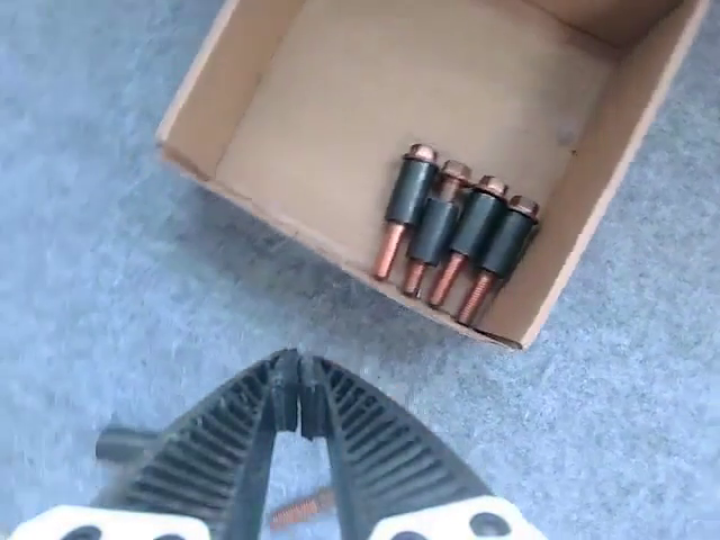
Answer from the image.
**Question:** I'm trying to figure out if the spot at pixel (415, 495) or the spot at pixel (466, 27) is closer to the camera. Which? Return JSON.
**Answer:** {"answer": "spot at pixel (415, 495)"}

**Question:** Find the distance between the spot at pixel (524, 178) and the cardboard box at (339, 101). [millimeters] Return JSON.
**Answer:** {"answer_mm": 114}

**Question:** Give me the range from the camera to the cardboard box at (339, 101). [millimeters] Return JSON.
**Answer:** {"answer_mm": 295}

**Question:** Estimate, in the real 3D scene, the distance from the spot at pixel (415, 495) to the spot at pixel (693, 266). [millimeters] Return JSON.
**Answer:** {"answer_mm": 267}

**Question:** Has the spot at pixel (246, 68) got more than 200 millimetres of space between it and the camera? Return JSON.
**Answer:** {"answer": true}

